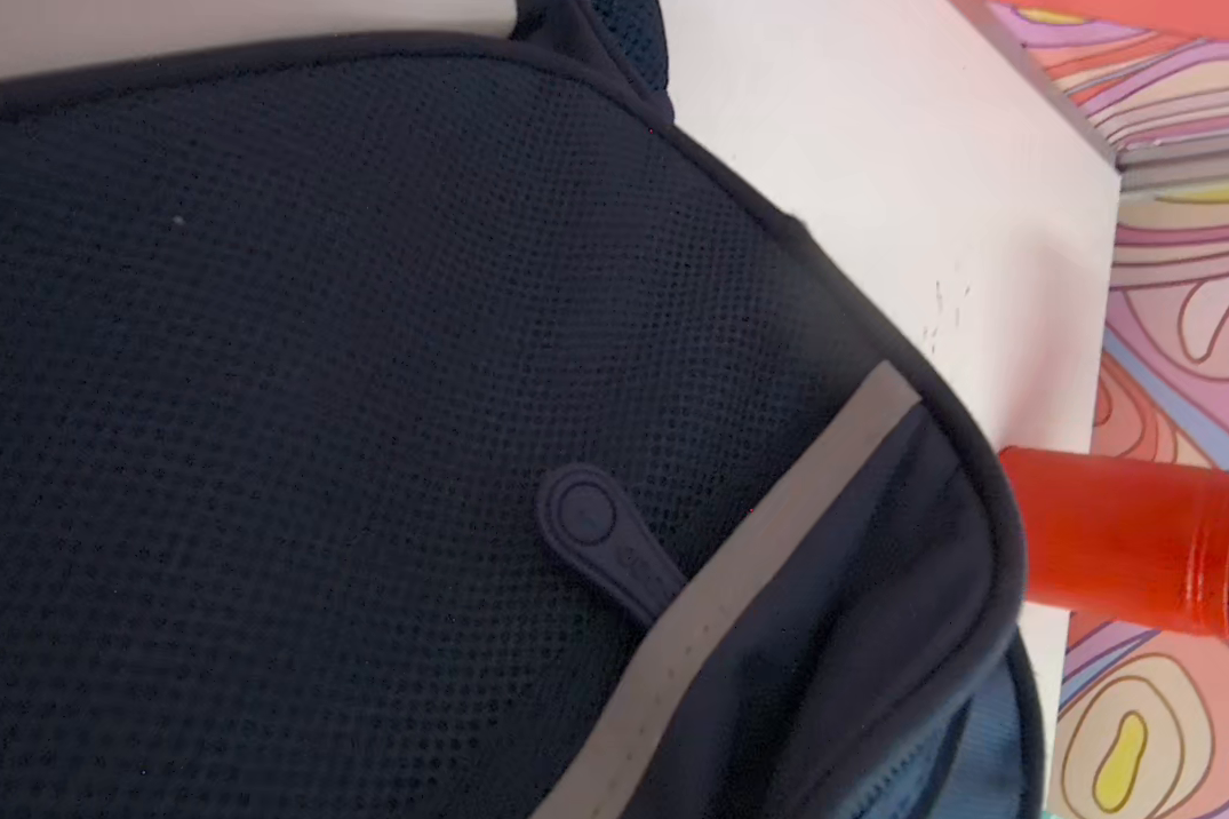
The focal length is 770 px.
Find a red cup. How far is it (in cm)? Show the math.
Pixel: (1140, 535)
Edges: (1115, 617), (1134, 460)
Apparent span = sqrt((1134 - 1115)^2 + (617 - 460)^2) = 158 px
Real span: about 9.5 cm
Depth = focal length * real span / apparent span = 770 * 9.5 / 158 = 46.3 cm
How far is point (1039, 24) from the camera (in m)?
0.534
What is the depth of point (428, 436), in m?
0.113
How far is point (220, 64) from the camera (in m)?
0.115
